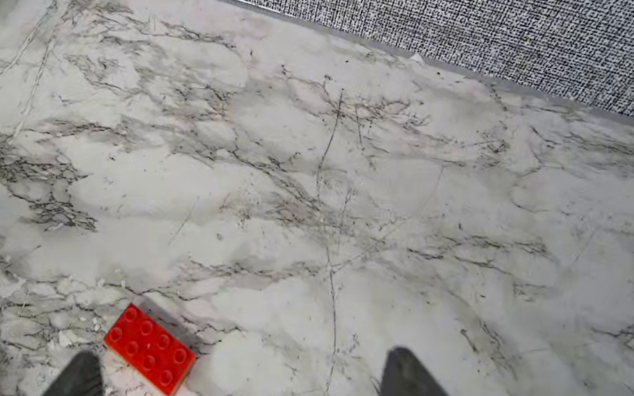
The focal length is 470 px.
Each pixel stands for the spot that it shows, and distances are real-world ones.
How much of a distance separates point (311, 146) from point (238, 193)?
0.304ft

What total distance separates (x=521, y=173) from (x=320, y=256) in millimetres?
227

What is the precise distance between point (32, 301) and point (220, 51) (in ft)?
1.034

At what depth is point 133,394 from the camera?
0.360 metres

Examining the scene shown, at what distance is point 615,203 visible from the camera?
1.677 ft

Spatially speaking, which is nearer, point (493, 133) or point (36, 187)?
point (36, 187)

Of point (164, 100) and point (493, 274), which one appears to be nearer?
point (493, 274)

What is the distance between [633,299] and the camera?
0.465 metres

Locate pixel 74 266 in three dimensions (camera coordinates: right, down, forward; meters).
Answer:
(-0.212, 0.055, 0.392)

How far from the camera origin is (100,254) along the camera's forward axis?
1.317 feet

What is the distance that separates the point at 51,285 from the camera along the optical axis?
38.2 centimetres

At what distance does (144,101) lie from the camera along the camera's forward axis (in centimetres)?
48.4

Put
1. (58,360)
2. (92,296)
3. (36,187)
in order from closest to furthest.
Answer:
(58,360)
(92,296)
(36,187)

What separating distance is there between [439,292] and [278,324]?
0.141 meters

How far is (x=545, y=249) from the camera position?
475mm

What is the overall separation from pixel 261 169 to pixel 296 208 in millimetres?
52

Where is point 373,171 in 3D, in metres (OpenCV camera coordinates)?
(0.053, -0.028, 0.486)

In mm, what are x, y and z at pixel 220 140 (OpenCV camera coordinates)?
(-102, -57, 474)

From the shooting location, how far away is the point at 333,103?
0.519 m

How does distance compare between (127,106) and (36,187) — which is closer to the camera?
(36,187)

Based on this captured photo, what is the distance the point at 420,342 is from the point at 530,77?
322mm

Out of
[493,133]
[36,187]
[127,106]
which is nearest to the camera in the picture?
[36,187]

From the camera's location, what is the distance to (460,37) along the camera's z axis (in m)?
0.546
